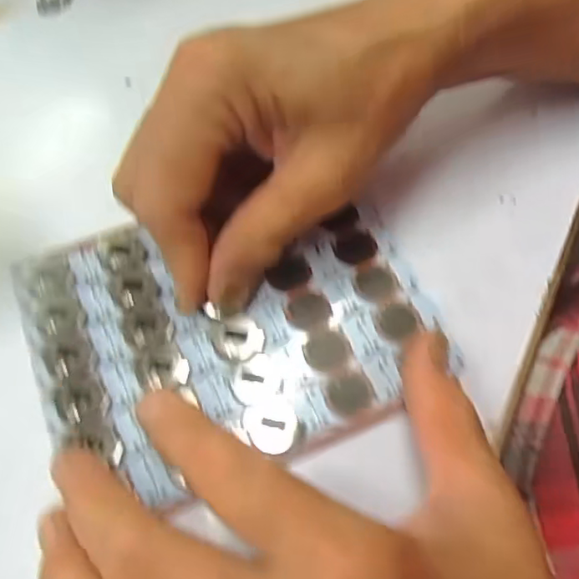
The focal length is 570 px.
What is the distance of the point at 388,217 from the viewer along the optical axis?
245 mm

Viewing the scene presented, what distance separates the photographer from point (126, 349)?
21.8cm

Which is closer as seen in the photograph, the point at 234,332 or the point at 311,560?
the point at 311,560

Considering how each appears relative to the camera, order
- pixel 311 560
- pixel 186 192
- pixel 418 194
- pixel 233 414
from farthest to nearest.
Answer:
pixel 418 194, pixel 233 414, pixel 186 192, pixel 311 560

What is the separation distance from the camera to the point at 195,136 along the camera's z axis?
0.577ft

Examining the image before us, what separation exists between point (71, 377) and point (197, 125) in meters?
0.103

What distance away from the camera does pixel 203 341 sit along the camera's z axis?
218 millimetres

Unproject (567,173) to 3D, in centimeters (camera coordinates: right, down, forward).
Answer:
(12.8, -5.4, 26.2)

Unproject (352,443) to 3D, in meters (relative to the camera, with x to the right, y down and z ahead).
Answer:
(0.023, 0.055, 0.205)

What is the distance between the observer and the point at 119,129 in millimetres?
356

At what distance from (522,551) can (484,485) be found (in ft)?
0.064

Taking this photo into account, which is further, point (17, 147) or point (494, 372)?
point (17, 147)

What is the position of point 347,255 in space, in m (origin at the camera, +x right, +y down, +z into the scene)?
(0.024, -0.014, 0.237)

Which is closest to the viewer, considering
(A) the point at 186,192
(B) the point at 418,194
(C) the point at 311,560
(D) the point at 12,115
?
(C) the point at 311,560

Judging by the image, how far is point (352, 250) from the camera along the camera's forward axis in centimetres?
23.9

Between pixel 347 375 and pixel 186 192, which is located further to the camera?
pixel 347 375

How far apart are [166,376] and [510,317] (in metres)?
0.135

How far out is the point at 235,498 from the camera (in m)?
0.154

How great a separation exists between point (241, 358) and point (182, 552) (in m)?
0.078

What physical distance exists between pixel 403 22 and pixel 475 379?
13.0 cm

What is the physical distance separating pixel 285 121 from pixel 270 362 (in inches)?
3.46

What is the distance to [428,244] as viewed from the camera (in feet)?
0.790

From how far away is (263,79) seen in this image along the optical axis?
0.567 feet
